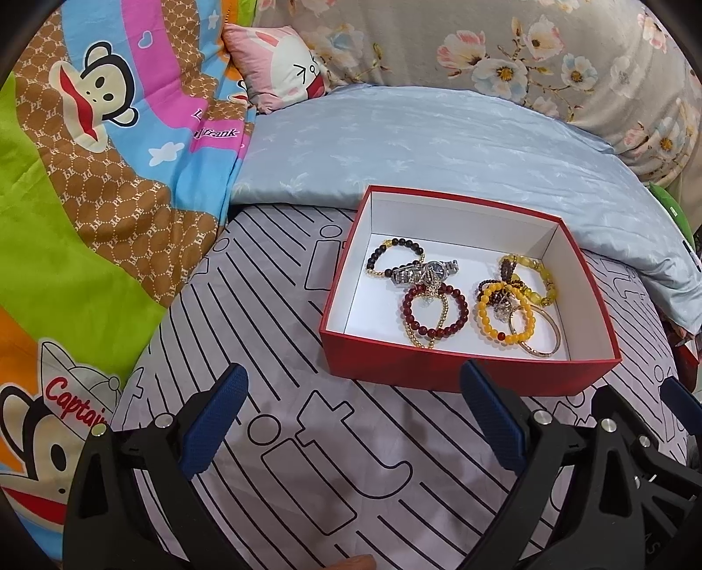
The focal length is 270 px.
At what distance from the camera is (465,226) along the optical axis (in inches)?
11.00

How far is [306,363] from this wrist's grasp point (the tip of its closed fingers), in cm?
9.4

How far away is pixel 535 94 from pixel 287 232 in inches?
42.98

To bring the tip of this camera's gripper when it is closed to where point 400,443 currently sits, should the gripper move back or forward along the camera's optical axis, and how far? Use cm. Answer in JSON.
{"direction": "forward", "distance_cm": 3.5}

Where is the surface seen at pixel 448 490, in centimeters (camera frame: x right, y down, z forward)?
(6.7, 14.3, 13.8)

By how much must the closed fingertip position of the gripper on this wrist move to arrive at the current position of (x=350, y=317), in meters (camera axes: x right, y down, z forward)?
(0.000, -0.006, 0.110)

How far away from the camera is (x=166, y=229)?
31.3cm

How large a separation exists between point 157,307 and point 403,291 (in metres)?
0.304

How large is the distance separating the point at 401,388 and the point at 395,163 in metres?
0.318

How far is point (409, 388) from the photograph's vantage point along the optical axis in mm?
194

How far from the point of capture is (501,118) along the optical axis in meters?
0.645

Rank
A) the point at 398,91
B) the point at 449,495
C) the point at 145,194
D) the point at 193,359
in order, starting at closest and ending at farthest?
the point at 449,495, the point at 193,359, the point at 145,194, the point at 398,91

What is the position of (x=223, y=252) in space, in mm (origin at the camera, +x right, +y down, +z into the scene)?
(-158, -41, 308)

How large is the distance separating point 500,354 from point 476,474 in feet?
0.346

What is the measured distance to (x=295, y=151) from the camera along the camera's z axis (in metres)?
0.414

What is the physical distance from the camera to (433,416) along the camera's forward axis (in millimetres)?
177

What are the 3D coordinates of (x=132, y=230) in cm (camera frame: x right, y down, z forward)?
(-28.4, -7.1, 26.0)

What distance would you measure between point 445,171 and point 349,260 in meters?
0.245

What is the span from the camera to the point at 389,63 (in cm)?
74.5

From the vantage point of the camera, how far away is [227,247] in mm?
314

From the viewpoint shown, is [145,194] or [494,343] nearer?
[494,343]

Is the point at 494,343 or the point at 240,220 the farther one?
the point at 240,220

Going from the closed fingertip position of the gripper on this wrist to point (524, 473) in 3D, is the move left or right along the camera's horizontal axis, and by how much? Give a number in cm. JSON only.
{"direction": "right", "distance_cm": 4.0}

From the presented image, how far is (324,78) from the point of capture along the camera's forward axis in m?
0.812

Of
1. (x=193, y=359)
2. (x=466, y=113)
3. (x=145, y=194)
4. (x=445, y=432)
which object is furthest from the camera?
(x=466, y=113)

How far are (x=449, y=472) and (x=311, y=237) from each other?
280 millimetres

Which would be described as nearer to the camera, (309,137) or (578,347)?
(578,347)
